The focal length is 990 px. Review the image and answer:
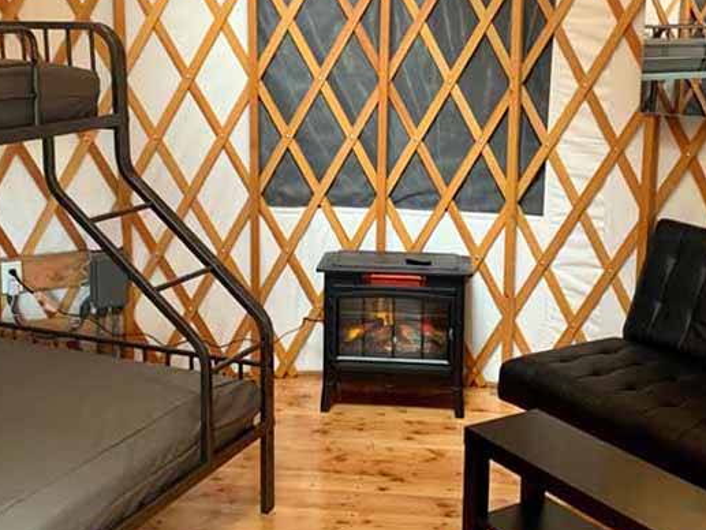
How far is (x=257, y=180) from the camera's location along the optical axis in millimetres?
4513

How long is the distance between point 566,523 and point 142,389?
4.37ft

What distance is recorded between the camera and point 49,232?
439 cm

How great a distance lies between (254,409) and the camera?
11.0 feet

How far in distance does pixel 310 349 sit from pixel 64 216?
1.29m

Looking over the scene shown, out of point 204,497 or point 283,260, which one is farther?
point 283,260

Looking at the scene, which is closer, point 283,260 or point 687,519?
point 687,519

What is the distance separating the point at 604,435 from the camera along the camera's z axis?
3.26 metres

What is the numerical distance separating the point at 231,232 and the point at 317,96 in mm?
748

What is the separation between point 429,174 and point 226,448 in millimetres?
1803

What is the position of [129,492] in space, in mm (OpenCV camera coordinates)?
(-606, 612, 2730)

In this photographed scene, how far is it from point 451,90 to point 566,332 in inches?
47.4

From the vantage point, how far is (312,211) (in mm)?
4558

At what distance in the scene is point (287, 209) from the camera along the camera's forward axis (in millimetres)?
4601

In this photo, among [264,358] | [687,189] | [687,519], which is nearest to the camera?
[687,519]

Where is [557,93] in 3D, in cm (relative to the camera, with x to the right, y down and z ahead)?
(90, -75, 428)

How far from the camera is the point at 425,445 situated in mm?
3982

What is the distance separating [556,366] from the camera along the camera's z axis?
3568mm

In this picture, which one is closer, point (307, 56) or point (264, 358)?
point (264, 358)

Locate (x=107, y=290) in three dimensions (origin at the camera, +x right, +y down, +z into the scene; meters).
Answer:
(-1.11, 0.11, 4.47)

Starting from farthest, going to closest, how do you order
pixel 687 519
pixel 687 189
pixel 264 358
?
pixel 687 189 > pixel 264 358 > pixel 687 519

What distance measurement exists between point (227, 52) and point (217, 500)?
1991 mm

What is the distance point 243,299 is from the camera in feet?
10.7
